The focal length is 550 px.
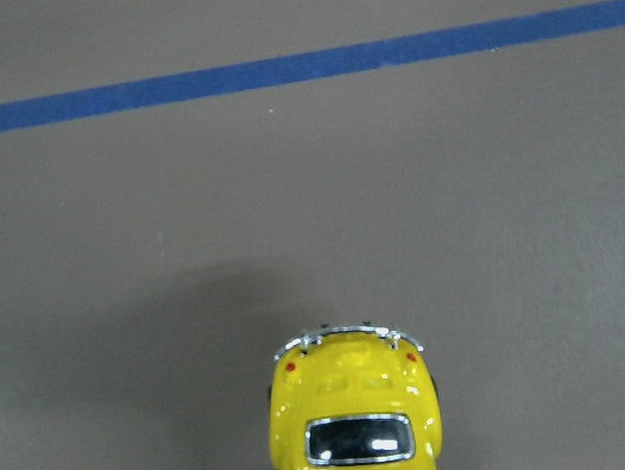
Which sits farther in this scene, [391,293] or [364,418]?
[391,293]

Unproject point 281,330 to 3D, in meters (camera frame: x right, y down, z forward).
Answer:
(-0.012, 0.035, 0.204)

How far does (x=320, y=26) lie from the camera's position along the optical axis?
0.197 m

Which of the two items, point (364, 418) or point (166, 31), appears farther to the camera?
point (166, 31)

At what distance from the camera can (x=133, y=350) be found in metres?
0.204

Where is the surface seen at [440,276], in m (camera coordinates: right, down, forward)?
(0.047, 0.015, 0.203)

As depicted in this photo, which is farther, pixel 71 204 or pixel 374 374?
pixel 71 204

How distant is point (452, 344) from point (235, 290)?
0.270ft

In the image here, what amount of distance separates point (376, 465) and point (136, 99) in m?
0.147

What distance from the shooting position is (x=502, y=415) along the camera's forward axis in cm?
20.6

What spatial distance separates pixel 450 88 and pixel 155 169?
0.367 ft

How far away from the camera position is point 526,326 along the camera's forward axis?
0.669ft

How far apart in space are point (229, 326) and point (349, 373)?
8.0 cm

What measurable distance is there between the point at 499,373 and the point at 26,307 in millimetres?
176

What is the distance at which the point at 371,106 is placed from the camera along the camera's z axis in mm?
198

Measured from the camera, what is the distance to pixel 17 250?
0.659 feet

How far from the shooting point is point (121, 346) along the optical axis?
0.204 metres

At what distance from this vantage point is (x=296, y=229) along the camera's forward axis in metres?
0.201

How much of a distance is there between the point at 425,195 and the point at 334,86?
0.171ft

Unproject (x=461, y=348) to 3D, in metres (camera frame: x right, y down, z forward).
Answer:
(0.055, 0.042, 0.204)

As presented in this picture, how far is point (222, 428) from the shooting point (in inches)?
8.11
